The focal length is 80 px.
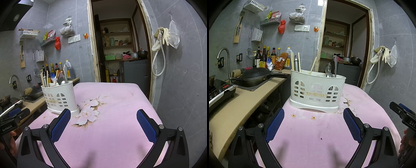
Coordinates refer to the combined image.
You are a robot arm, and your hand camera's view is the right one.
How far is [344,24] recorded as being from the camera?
63.11 inches

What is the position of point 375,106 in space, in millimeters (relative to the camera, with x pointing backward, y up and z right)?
(-318, -104, 329)

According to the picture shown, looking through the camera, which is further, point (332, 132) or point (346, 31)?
point (346, 31)

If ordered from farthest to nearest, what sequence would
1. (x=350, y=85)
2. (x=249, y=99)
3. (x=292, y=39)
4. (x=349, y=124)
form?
1. (x=292, y=39)
2. (x=350, y=85)
3. (x=249, y=99)
4. (x=349, y=124)

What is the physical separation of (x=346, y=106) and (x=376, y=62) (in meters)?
0.873

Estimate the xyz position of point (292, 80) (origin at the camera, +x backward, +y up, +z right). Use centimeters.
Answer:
(-25.7, 2.4, -6.9)

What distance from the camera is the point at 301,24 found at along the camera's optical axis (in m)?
0.706

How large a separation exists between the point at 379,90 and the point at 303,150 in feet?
3.549

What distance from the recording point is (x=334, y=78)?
227 millimetres

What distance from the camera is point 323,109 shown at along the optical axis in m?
0.264

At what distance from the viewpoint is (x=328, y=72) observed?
0.896 feet

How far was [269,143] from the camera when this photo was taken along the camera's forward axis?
0.414 ft

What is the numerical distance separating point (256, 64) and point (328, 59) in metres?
1.833

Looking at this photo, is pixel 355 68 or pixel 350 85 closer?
pixel 350 85

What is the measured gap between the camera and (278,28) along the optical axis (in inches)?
26.20

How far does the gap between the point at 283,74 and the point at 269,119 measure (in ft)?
1.219

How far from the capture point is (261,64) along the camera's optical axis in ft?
2.209
